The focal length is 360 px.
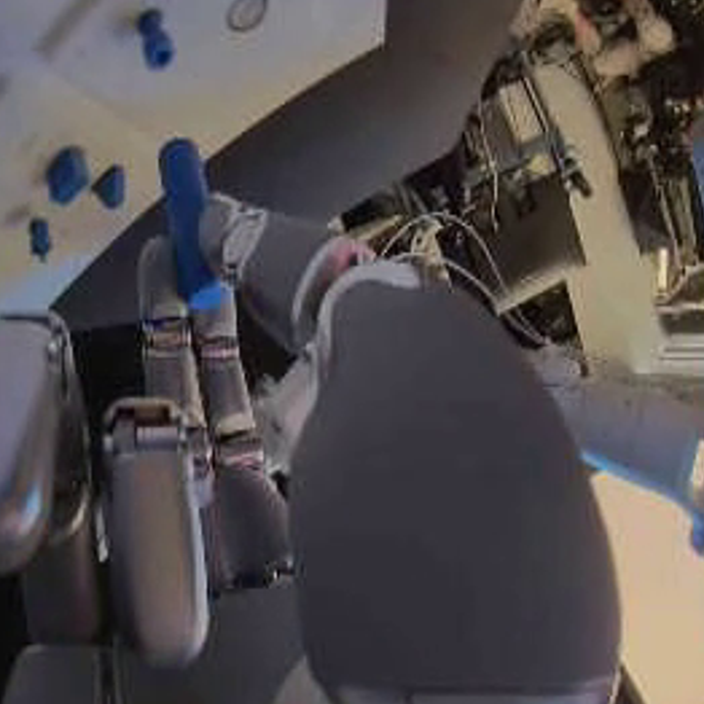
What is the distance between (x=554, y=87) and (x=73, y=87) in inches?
126.58

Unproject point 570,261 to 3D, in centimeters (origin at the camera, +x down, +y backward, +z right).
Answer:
(-30.6, -137.8, 93.0)

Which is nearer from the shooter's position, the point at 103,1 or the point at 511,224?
the point at 103,1

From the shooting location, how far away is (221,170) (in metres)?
0.294

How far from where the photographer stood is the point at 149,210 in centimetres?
27.2

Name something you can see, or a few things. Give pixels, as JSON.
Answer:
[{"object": "slim blue peg", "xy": [186, 218]}]

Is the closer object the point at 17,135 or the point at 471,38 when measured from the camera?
the point at 17,135

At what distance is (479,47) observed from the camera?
0.313 metres

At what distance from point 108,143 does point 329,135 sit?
232 mm

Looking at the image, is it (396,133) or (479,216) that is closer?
(396,133)

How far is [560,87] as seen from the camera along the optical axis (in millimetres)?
2330

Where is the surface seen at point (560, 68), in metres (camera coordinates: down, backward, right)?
(-1.782, -2.325, 1.704)

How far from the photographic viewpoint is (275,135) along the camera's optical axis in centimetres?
29.3

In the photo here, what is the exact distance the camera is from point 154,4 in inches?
4.35

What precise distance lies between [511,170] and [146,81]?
5.011ft

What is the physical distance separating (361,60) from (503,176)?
1374mm

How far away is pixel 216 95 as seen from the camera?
19.4cm

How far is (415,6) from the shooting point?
0.721 ft
